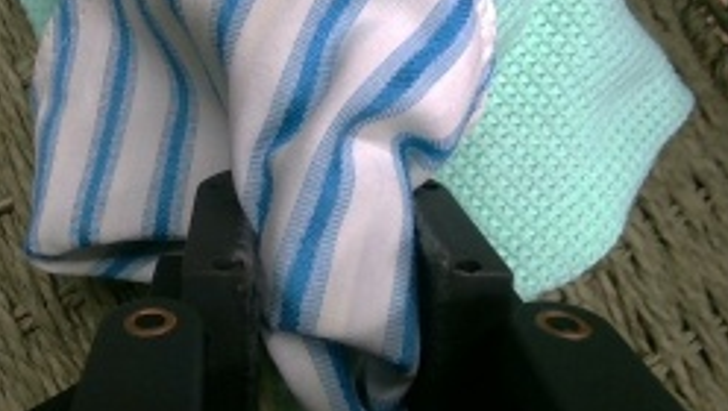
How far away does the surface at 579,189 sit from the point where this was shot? 10.9 cm.
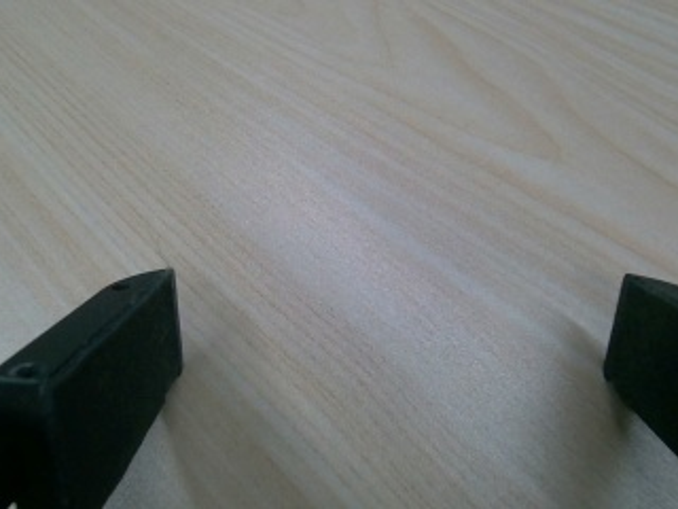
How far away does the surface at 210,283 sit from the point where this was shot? 10.8 cm.
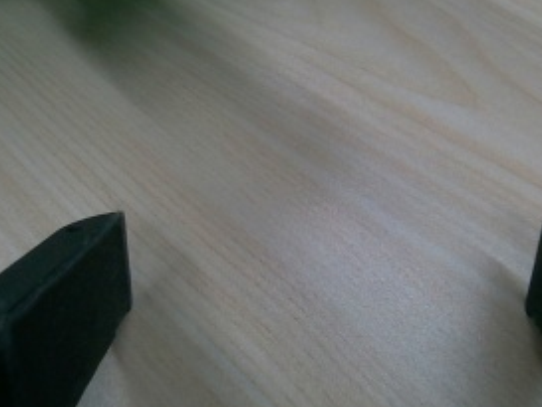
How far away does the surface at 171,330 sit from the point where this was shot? 9.7 cm.
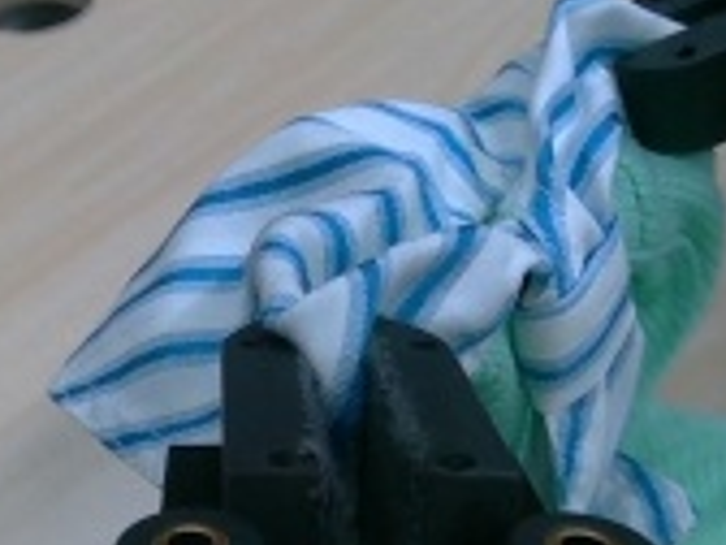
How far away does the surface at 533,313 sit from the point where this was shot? 12.6 cm.
